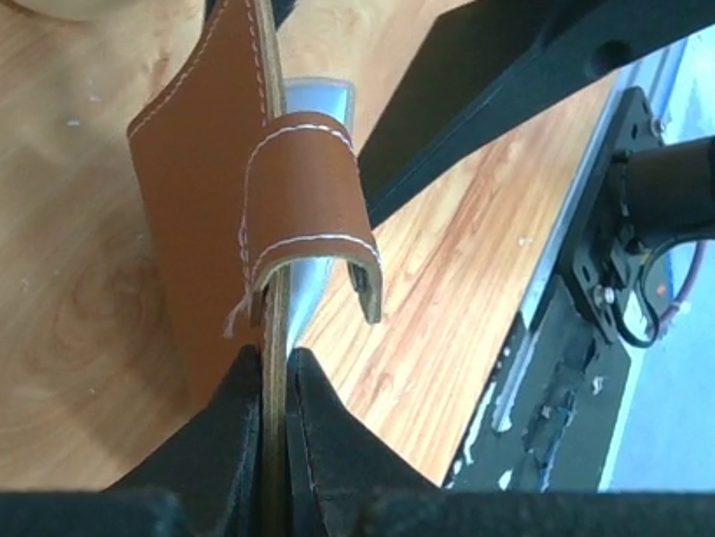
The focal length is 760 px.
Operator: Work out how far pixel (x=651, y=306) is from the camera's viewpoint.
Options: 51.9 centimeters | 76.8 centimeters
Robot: 51.9 centimeters
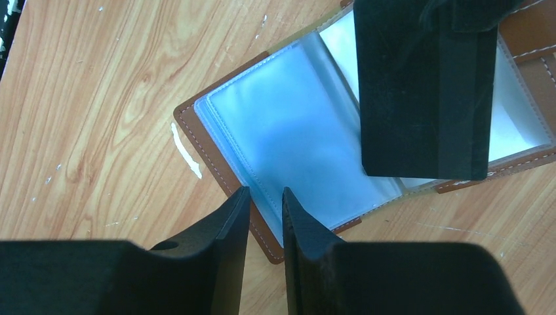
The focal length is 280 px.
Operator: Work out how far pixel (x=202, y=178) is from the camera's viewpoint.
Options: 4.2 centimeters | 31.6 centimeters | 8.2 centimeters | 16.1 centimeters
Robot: 16.1 centimeters
